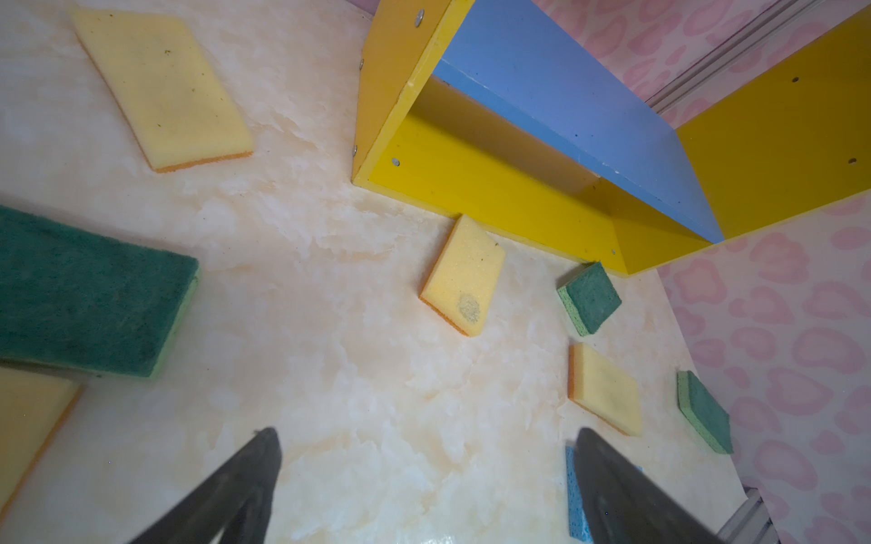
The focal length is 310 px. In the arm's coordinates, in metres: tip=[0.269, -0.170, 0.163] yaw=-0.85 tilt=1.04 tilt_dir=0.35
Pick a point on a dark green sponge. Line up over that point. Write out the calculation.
Dark green sponge: pixel (95, 295)
Spot straight below the gripper: (303, 442)
Error right in the picture ≈ -0.126 m
Error up in the picture ≈ 0.068 m
Picture right, in the arm's axes = (cos(yaw), sin(yaw)) = (cos(-0.85), sin(-0.85)) = (0.660, -0.751)
Picture up, in the arm's axes = (-sin(yaw), cos(yaw)) = (0.751, 0.660)
Move = error right · picture right + error up · picture up = -0.126 · (0.660, -0.751) + 0.068 · (0.751, 0.660) = (-0.032, 0.140) m
Target = tip + move = (0.269, -0.170) + (-0.032, 0.140) = (0.237, -0.030) m
Length of the move = √((-0.032)² + 0.140²) = 0.144 m
Lined up before moving (within 0.02 m)? 0.144 ≥ 0.02, so no
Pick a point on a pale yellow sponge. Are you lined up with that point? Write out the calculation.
Pale yellow sponge: pixel (464, 276)
Spot straight below the gripper: (303, 442)
Error right in the picture ≈ 0.130 m
Error up in the picture ≈ 0.141 m
Picture right, in the arm's axes = (cos(yaw), sin(yaw)) = (cos(-0.85), sin(-0.85)) = (0.660, -0.751)
Picture up, in the arm's axes = (-sin(yaw), cos(yaw)) = (0.751, 0.660)
Move = error right · picture right + error up · picture up = 0.130 · (0.660, -0.751) + 0.141 · (0.751, 0.660) = (0.192, -0.005) m
Target = tip + move = (0.269, -0.170) + (0.192, -0.005) = (0.461, -0.175) m
Length of the move = √(0.192² + (-0.005)²) = 0.192 m
Lined up (within 0.02 m)? 0.192 ≥ 0.02, so no
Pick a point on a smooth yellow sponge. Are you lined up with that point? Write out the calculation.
Smooth yellow sponge: pixel (177, 104)
Spot straight below the gripper: (303, 442)
Error right in the picture ≈ -0.131 m
Error up in the picture ≈ 0.208 m
Picture right, in the arm's axes = (cos(yaw), sin(yaw)) = (cos(-0.85), sin(-0.85)) = (0.660, -0.751)
Picture up, in the arm's axes = (-sin(yaw), cos(yaw)) = (0.751, 0.660)
Move = error right · picture right + error up · picture up = -0.131 · (0.660, -0.751) + 0.208 · (0.751, 0.660) = (0.070, 0.236) m
Target = tip + move = (0.269, -0.170) + (0.070, 0.236) = (0.339, 0.066) m
Length of the move = √(0.070² + 0.236²) = 0.246 m
Lined up (within 0.02 m)? 0.246 ≥ 0.02, so no
